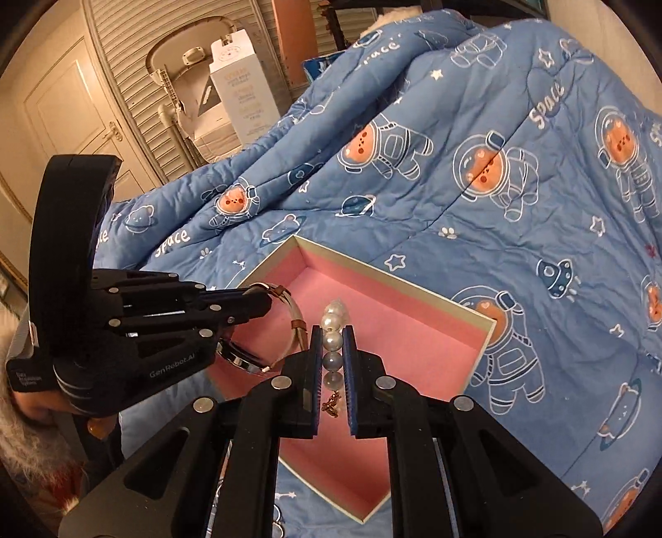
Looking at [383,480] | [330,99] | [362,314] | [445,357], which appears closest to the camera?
[383,480]

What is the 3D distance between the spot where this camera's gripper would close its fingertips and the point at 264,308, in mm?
66

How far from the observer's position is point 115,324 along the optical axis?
89 millimetres

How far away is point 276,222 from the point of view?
1.125ft

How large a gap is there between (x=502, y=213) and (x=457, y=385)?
0.183m

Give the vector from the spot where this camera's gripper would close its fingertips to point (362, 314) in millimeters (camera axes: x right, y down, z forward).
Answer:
(28, 6, 95)

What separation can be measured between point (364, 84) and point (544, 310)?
329mm

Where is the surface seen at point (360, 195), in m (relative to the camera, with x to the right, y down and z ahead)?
(0.039, -0.090, 0.310)

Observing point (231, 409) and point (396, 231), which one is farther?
point (396, 231)

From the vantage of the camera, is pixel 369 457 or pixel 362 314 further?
pixel 362 314

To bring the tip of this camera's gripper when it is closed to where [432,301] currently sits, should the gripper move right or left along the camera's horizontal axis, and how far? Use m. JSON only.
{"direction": "right", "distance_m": 0.072}

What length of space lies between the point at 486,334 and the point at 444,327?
0.125 feet

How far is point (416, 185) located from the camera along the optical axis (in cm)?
26.9

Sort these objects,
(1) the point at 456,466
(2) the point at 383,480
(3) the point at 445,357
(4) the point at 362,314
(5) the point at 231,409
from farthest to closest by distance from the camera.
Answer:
(4) the point at 362,314 → (3) the point at 445,357 → (2) the point at 383,480 → (5) the point at 231,409 → (1) the point at 456,466

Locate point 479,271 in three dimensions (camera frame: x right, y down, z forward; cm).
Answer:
(14.5, 0.5, 21.8)

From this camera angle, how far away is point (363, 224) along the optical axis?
11.86 inches

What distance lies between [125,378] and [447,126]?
1.034 feet

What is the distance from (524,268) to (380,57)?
1.031ft

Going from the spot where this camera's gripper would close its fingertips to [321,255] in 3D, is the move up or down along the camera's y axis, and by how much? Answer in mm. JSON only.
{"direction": "up", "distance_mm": 48}

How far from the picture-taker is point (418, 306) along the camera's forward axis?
0.188 metres

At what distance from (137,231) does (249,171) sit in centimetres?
19.8

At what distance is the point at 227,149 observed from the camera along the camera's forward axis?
1.030 m

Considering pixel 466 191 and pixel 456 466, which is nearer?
pixel 456 466

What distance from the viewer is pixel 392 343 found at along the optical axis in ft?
0.651

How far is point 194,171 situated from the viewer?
350 mm

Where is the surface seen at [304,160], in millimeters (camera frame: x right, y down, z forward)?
(-34, -140, 316)

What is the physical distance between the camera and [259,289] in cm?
17.4
